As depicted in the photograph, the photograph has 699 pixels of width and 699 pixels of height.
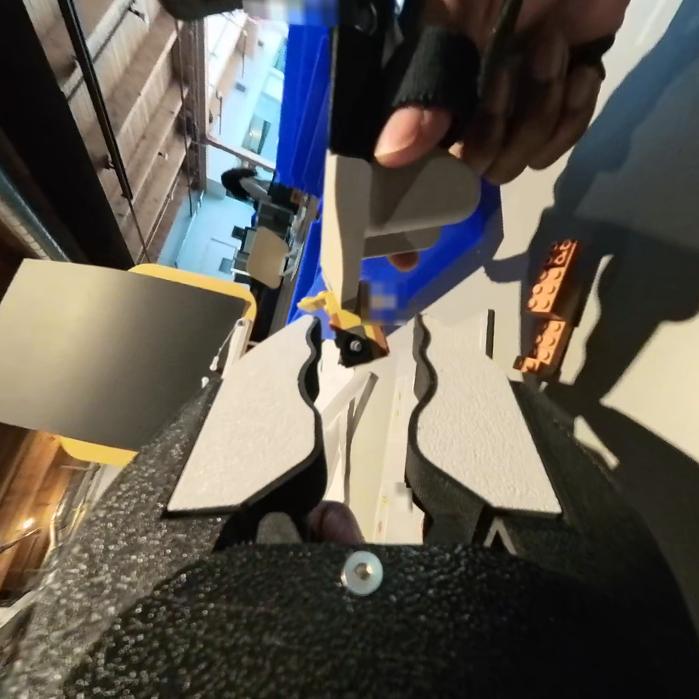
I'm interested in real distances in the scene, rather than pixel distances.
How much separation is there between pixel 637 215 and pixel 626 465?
4.63 inches

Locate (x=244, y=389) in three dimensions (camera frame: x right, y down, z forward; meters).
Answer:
(-0.027, 0.011, 0.090)

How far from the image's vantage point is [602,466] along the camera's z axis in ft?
0.455

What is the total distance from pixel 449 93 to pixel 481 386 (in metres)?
0.092

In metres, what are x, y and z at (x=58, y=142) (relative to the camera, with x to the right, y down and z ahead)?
(-2.155, -1.542, 2.606)

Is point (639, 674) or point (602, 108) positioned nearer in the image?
point (639, 674)

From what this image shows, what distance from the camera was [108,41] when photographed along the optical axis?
13.424 feet

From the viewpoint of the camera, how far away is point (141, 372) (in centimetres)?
58.0

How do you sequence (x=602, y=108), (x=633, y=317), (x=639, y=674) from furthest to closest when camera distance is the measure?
(x=602, y=108)
(x=633, y=317)
(x=639, y=674)

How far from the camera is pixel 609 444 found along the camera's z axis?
139mm

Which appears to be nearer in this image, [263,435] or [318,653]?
[318,653]

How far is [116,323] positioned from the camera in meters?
0.598

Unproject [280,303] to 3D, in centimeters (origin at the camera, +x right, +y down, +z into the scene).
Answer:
(-44.2, -29.8, 220.0)

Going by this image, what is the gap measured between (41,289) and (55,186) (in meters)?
3.333

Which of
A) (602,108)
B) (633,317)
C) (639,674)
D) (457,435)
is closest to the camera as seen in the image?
(639,674)

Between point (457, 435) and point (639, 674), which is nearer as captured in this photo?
point (639, 674)

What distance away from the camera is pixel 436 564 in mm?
49

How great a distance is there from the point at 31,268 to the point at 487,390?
85.2 centimetres

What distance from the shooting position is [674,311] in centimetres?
12.8

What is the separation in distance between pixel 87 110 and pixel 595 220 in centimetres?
572.2

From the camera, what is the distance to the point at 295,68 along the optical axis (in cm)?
52.7

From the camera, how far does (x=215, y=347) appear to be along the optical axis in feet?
1.961

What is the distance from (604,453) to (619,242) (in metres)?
0.103
